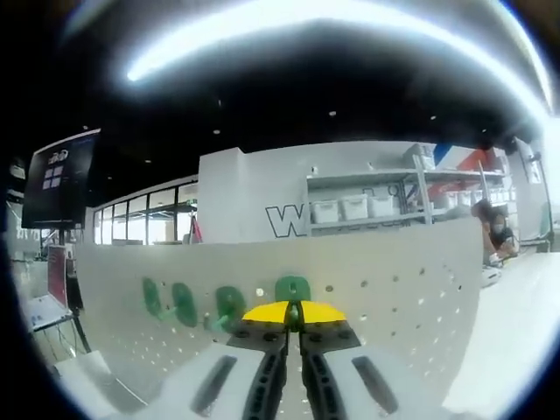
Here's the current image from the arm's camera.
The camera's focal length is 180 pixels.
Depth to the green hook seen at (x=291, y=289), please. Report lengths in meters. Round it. The camera is 0.12 meters from the green hook seen at (x=291, y=289).
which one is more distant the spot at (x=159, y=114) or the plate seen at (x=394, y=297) Looks like the spot at (x=159, y=114).
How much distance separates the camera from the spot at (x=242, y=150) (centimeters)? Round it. 288 centimeters or so.
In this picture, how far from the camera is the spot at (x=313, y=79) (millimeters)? Around 1633 millimeters.
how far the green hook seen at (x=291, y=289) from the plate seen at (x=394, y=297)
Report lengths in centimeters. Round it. Just about 8 centimeters.
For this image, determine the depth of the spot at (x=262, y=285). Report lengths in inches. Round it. Around 5 inches.
